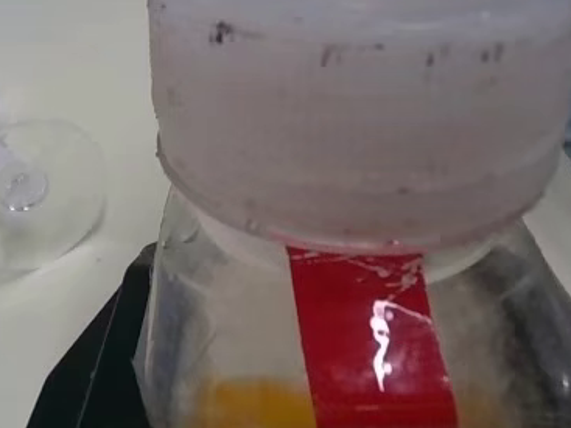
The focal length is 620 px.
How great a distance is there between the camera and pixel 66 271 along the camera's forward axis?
253mm

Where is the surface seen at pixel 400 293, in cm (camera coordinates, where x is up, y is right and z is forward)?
(-0.8, 1.1, 5.9)

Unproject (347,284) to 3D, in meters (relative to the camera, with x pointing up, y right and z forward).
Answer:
(-0.007, 0.006, 0.059)

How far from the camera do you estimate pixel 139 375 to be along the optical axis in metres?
0.065

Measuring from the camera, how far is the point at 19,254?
0.259m

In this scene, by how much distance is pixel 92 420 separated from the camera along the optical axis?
0.060 m

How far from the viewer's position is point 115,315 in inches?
2.78

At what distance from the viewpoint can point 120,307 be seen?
7.1 centimetres

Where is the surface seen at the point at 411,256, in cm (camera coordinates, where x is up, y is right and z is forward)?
(-0.4, 1.2, 6.0)

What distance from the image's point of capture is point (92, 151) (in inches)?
12.17

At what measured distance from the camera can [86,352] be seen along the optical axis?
2.67 inches

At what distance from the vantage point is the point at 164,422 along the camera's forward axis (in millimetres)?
62
